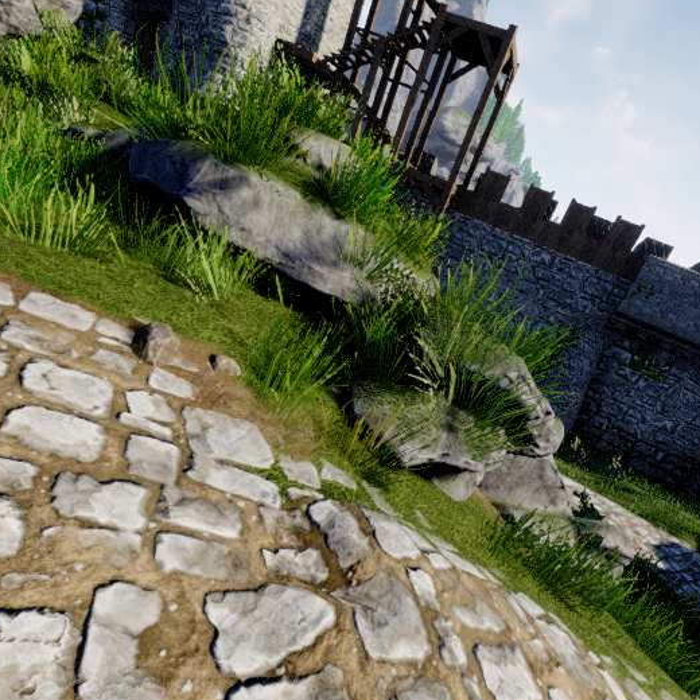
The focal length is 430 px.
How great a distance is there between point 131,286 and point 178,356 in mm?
791

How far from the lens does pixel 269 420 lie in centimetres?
283

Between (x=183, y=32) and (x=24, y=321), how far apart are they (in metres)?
22.9

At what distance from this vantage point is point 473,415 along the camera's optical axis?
366cm

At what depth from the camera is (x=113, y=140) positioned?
5457mm

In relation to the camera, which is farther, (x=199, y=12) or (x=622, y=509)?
(x=199, y=12)

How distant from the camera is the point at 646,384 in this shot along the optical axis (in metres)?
19.0

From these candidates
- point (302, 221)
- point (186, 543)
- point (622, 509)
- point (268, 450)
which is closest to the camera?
point (186, 543)

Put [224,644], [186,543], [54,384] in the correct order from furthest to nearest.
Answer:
[54,384] → [186,543] → [224,644]

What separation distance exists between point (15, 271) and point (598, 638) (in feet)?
14.8

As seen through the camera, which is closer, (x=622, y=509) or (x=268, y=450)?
(x=268, y=450)

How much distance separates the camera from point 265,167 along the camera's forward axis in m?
4.45

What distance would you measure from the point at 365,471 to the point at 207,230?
8.33ft

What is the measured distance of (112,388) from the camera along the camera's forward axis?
2.22m

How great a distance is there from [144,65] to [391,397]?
2551 cm

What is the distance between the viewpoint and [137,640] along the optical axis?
50.3 inches

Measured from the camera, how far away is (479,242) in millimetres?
20506

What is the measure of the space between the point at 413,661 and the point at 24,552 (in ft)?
4.49

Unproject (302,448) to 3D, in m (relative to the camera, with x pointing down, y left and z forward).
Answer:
(0.65, 0.30, 2.80)

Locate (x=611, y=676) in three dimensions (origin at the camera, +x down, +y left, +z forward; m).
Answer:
(1.95, -1.56, 2.36)

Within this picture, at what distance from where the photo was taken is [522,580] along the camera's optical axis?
10.1 feet

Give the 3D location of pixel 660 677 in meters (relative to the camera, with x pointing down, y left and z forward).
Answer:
(2.49, -2.36, 2.98)

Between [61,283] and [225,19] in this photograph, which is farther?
[225,19]
